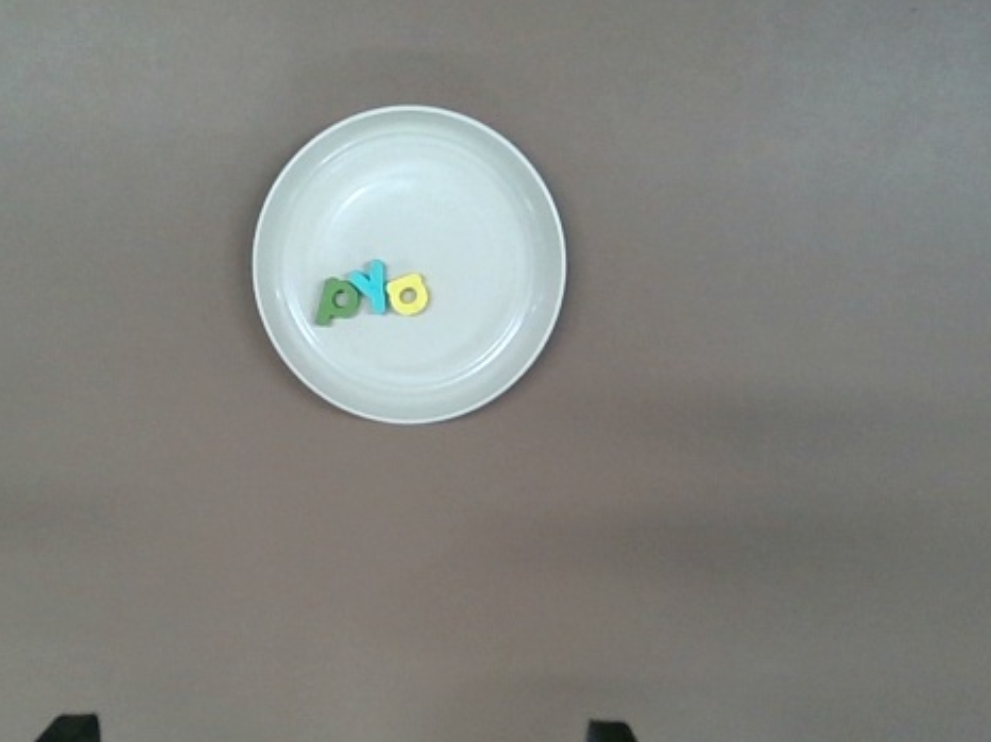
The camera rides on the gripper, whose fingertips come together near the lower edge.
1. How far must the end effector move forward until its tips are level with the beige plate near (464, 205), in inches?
around 15.1in
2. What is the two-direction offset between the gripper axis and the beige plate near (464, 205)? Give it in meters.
0.052m right, 0.166m up
